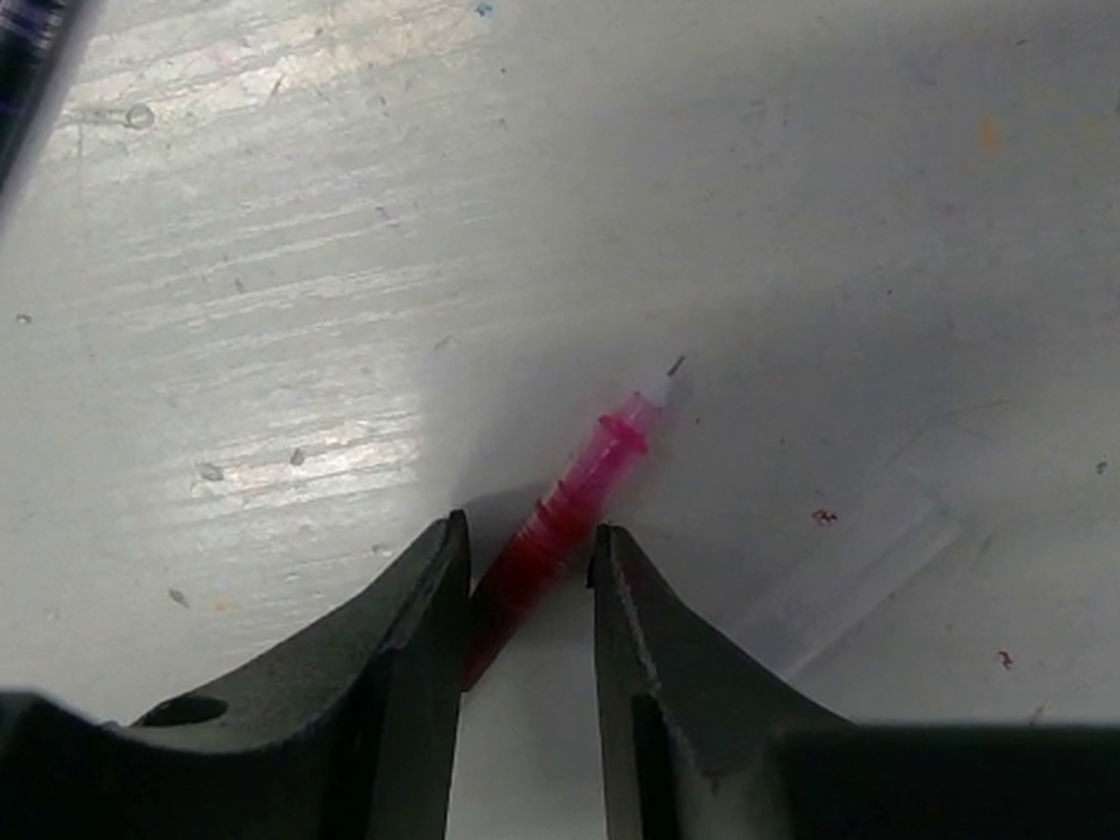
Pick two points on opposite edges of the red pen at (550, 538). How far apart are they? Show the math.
Real span ≈ 5.6 cm
Endpoints: (478, 635), (682, 363)
Apparent span = √((682 - 478)² + (635 - 363)²) = 340 px
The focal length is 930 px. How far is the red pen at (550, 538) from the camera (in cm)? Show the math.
Distance = focal length · real span / apparent span = 930 · 5.6 / 340 = 15.3 cm
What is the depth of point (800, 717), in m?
0.078
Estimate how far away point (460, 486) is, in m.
0.150
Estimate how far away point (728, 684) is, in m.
0.083
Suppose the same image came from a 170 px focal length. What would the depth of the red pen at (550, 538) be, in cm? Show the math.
Distance = focal length · real span / apparent span = 170 · 5.6 / 340 = 2.8 cm
